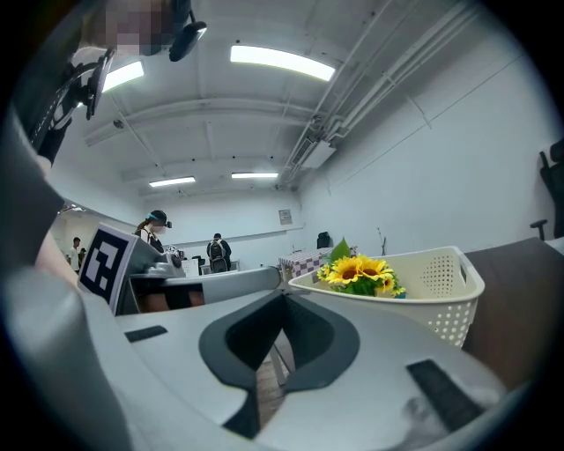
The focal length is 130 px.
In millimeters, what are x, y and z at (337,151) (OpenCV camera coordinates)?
(1290, -1678, 2794)

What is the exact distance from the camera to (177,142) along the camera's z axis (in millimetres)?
2170

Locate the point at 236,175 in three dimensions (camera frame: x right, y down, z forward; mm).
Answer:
(-1093, -1126, 2979)

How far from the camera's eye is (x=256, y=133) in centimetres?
257.4

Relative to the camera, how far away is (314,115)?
1777mm

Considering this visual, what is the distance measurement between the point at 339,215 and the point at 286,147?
2.170 metres

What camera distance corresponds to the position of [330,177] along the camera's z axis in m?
3.192

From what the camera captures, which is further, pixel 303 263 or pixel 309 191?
pixel 309 191

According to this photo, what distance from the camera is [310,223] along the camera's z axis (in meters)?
4.355

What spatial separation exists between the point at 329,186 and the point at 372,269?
132.34 inches

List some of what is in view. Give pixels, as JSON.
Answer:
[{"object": "basket", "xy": [436, 284]}]

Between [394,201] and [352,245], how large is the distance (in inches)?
53.32

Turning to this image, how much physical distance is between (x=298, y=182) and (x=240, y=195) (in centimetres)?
209.3

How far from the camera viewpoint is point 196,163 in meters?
2.946

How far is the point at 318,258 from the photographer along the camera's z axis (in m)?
1.596

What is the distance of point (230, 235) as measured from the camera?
159.39 inches

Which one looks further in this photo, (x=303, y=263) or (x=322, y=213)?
(x=322, y=213)

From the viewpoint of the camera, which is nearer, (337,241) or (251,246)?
(337,241)
